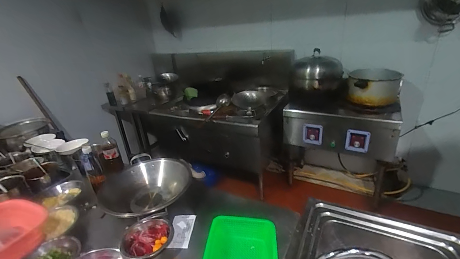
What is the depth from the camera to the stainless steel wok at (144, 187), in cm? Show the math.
Edge pixels: (97, 202), (191, 174)
True span across the line of sight ≈ 39.6 cm
Span in the image = √((191 − 97)² + (202 − 174)²) = 98 px
Focal length ≈ 240 px
Distance = focal length × true span ÷ span in the image = 240 × 39.6 ÷ 98 = 97.0 cm
